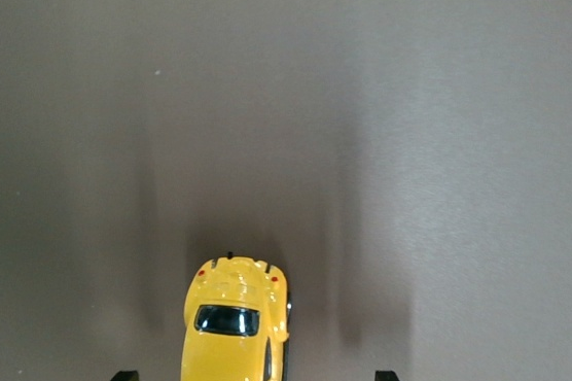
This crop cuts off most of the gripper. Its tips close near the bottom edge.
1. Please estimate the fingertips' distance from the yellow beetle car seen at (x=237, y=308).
32 millimetres
